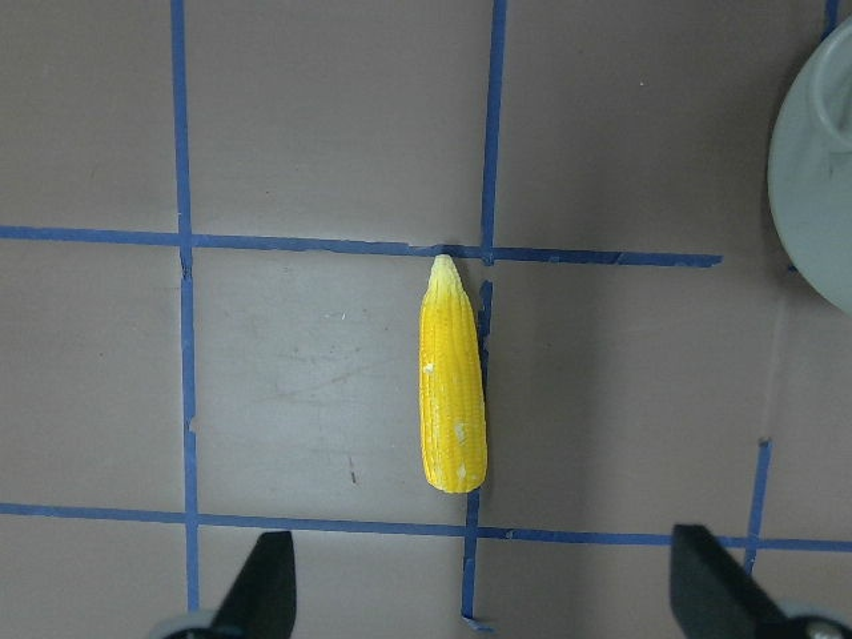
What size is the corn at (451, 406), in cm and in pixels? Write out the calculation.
Physical span ≈ 18.1 cm
Edge pixels: (443, 254), (456, 491)
Span in the image = √((456 − 443)² + (491 − 254)²) = 237 px
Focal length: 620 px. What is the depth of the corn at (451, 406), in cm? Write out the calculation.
Distance = focal length × physical span / span in the image = 620 × 18.1 / 237 = 47.4 cm
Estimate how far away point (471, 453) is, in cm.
46.5
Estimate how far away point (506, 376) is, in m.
0.504
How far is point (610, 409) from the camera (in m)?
0.507
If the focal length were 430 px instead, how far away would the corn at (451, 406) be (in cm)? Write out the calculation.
Distance = focal length × physical span / span in the image = 430 × 18.1 / 237 = 32.8 cm
